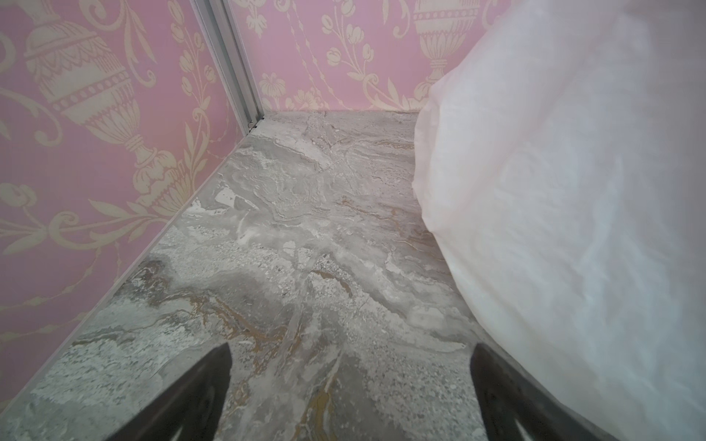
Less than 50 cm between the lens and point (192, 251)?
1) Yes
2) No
1
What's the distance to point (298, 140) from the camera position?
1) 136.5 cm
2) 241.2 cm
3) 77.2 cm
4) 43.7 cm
4
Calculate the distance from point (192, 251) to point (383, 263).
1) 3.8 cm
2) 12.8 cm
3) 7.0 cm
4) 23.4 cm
4
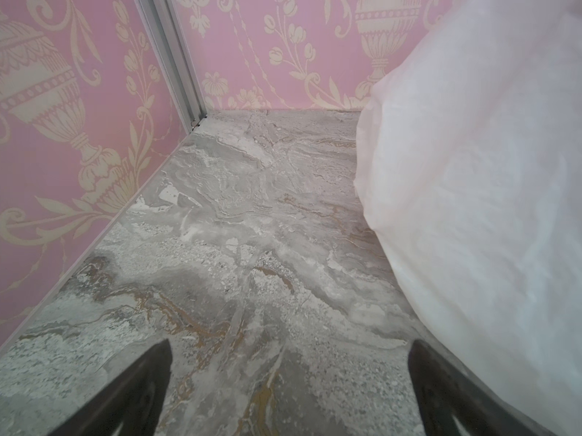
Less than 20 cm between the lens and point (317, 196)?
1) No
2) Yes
1
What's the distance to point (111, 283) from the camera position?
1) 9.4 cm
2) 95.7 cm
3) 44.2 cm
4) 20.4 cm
4
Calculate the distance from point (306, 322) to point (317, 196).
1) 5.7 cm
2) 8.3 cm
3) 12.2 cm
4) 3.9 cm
3
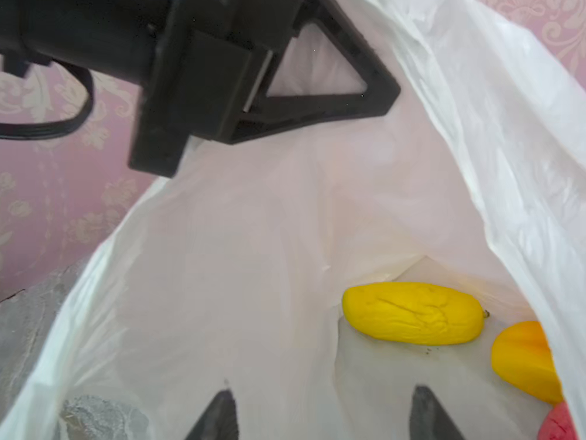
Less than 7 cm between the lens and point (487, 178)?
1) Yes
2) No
2
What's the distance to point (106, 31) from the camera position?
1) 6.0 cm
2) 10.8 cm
2
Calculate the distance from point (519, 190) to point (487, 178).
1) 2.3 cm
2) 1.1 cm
2
